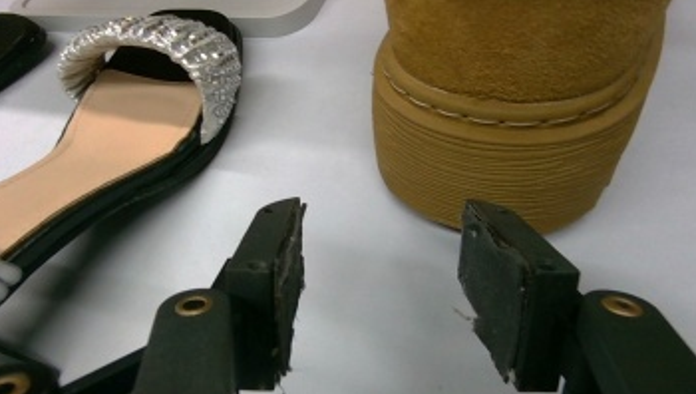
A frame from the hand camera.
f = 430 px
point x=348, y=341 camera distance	5.3 in.
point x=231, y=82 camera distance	7.5 in.
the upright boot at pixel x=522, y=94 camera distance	4.4 in.
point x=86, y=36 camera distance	7.4 in.
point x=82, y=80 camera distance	8.6 in.
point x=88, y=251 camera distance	6.8 in.
